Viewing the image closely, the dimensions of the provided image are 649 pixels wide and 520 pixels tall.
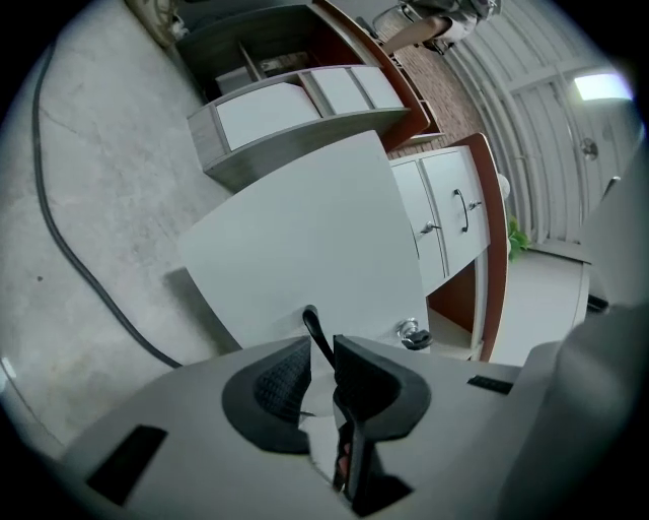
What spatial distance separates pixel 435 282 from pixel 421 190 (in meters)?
0.227

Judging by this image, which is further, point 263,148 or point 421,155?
point 263,148

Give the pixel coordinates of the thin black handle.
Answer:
(316,341)

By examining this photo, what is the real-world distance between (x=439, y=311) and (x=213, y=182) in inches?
48.54

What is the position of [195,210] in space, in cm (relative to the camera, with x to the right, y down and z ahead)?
(-24.9, -10.0, 23.9)

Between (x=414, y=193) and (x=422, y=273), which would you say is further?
(x=422, y=273)

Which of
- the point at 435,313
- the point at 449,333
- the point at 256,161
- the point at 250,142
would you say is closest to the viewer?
the point at 250,142

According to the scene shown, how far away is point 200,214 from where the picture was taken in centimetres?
25.3

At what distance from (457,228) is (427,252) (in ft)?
0.407

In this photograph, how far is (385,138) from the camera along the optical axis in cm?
55.8

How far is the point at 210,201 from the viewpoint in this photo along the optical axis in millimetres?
310

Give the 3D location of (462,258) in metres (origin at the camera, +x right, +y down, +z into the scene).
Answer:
(0.387, -0.011, 0.340)

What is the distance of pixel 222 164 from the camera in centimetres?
32.7

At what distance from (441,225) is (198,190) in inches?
22.12

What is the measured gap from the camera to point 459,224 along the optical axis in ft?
1.036

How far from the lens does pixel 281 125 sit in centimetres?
32.1

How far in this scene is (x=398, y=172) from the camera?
26.8 centimetres

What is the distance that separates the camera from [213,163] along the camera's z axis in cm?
31.0
